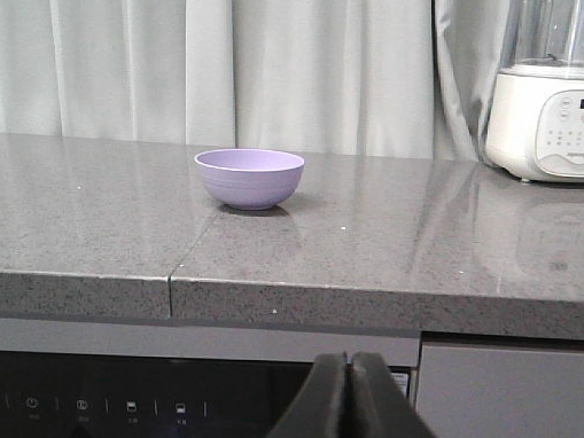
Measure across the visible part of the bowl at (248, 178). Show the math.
Physical span ≈ 11.4 cm
Edge pixels: (202, 178), (300, 178)
Span in the image = 300 − 202 = 98 px
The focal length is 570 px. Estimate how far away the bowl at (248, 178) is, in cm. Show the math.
Depth = focal length × physical span ÷ span in the image = 570 × 11.4 ÷ 98 = 66.3 cm
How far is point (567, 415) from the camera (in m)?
0.557
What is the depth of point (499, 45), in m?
1.038
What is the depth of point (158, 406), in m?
0.556
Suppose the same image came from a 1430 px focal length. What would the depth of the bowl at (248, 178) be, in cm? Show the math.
Depth = focal length × physical span ÷ span in the image = 1430 × 11.4 ÷ 98 = 166.3 cm
